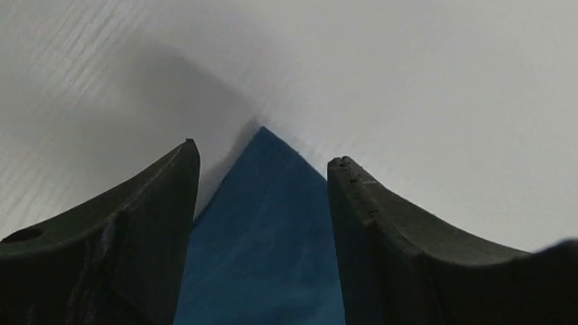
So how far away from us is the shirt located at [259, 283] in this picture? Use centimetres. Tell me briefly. 19.1 cm.
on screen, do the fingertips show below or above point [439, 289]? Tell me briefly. In the picture, the fingertips are above point [439, 289].
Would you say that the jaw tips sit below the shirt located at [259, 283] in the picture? No.
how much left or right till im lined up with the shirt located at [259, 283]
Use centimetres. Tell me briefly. 0.2 cm to the left, approximately.
